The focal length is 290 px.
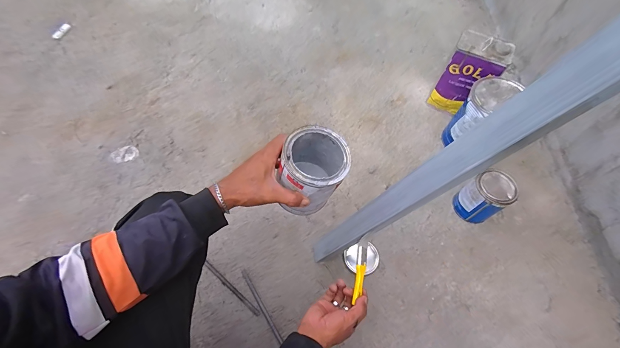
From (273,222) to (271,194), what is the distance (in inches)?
15.67

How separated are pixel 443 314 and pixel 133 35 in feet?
4.777

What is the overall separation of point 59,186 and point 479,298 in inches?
47.27

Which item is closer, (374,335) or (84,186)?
(374,335)

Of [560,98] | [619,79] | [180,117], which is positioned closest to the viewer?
[619,79]

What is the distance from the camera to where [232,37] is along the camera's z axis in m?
1.140

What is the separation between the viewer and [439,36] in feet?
3.981

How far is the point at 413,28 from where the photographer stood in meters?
1.223

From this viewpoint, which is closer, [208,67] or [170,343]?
[170,343]

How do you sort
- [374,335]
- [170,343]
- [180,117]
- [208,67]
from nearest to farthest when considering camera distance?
[170,343], [374,335], [180,117], [208,67]

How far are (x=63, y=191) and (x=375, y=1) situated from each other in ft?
4.530

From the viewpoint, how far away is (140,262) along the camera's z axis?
14.34 inches

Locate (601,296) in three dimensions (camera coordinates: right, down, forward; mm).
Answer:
(744, 312, 735)

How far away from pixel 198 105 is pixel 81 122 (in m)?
0.389

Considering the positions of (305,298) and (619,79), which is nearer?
(619,79)

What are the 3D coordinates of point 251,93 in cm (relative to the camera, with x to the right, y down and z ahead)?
(-20.7, -28.6, 102.0)

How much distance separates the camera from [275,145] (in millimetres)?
449

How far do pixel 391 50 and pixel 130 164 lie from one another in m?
1.031

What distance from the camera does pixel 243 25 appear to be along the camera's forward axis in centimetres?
119.2

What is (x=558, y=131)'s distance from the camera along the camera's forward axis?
0.889 m

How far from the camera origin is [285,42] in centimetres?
114.2

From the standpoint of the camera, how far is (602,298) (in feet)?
2.405

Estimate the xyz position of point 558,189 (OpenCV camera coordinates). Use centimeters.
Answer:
(75.6, 4.7, 87.3)
